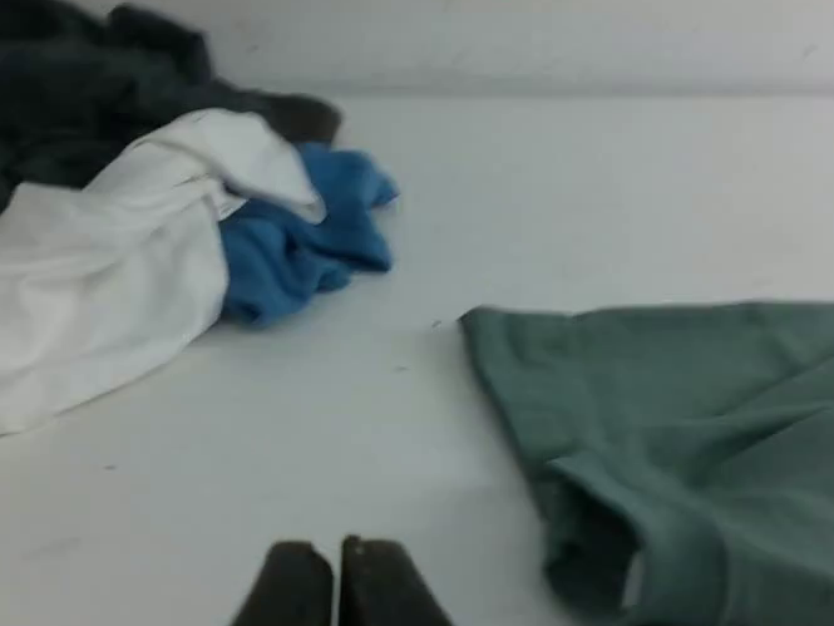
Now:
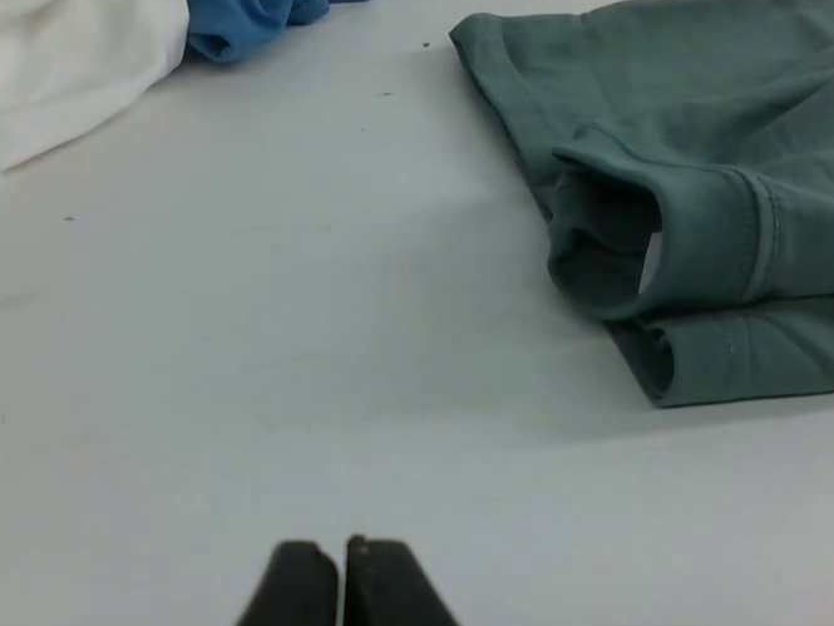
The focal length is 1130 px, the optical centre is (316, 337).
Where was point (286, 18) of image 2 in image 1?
[313, 290]
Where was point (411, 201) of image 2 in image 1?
[421, 484]
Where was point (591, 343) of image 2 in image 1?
out of view
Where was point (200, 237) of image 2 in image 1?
[228, 502]
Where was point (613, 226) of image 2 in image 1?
[601, 538]
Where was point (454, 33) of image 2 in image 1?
[463, 319]
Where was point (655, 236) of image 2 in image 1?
[636, 560]
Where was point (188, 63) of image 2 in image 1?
[224, 321]
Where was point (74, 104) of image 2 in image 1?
[122, 359]
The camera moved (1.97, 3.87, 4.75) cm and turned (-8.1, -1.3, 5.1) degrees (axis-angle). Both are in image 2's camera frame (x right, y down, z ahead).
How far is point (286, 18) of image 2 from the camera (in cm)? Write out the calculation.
Same point in image 1: (313, 290)
Lens distortion: small
Corrected for the turn = (313, 290) rotated by (8.1, 1.3, -5.1) degrees = (327, 127)
Shift in y = 127 - 18 = 109 px
Pixels from centre = 127 - 337 = -210 px
Depth = (focal length * move down - pixels from centre * move ahead) / shift = (1130 * 3.87 - (-210) * 4.75) / 109 = (4373.1 - (-997.5)) / 109 = 5370.6 / 109 = 49.3 cm
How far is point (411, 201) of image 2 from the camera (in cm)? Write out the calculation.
Same point in image 1: (421, 484)
Lens distortion: small
Corrected for the turn = (421, 484) rotated by (8.1, 1.3, -5.1) degrees = (452, 313)
Shift in y = 313 - 201 = 112 px
Pixels from centre = 313 - 337 = -24 px
Depth = (focal length * move down - pixels from centre * move ahead) / shift = (1130 * 3.87 - (-24) * 4.75) / 112 = (4373.1 - (-114)) / 112 = 4487.1 / 112 = 40.1 cm
